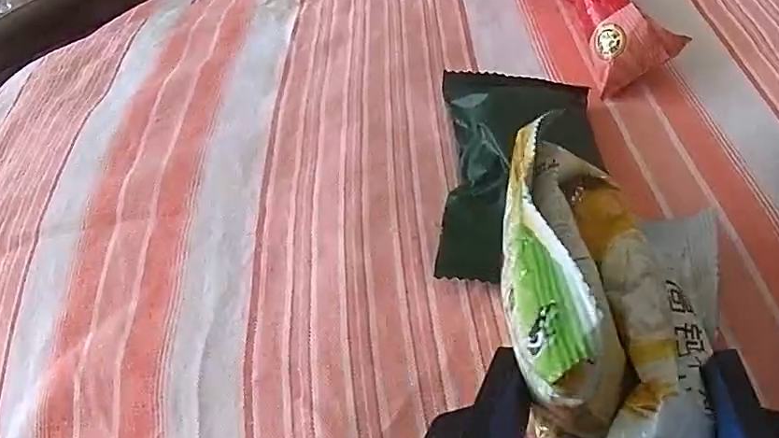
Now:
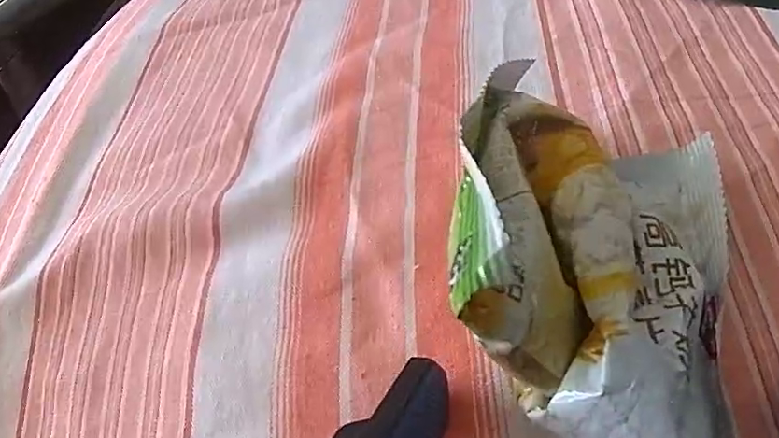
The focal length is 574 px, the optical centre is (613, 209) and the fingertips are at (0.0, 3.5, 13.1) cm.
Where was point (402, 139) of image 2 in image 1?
out of view
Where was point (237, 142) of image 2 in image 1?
out of view
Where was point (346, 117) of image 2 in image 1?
out of view
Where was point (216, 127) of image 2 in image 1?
out of view
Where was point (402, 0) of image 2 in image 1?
[119, 261]
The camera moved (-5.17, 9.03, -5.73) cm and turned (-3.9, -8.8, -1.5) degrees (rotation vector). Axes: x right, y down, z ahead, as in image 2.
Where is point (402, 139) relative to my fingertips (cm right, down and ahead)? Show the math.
Same point in image 1: out of view, so can't triangulate
Estimated depth ~ 16.4 cm
Right of the camera ~ -6.4 cm
Down from the camera ~ -2.1 cm
Offset = (right, down, depth) - fingertips = (-6.4, -2.1, 16.4) - (0.0, 3.5, 13.1) = (-6.4, -5.6, 3.3) cm
Between the fingers? no
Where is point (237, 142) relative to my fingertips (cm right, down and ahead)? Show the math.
Same point in image 1: out of view, so can't triangulate
Estimated depth ~ 16.4 cm
Right of the camera ~ -12.8 cm
Down from the camera ~ -2.3 cm
Offset = (right, down, depth) - fingertips = (-12.8, -2.3, 16.4) - (0.0, 3.5, 13.1) = (-12.8, -5.8, 3.3) cm
Between the fingers? no
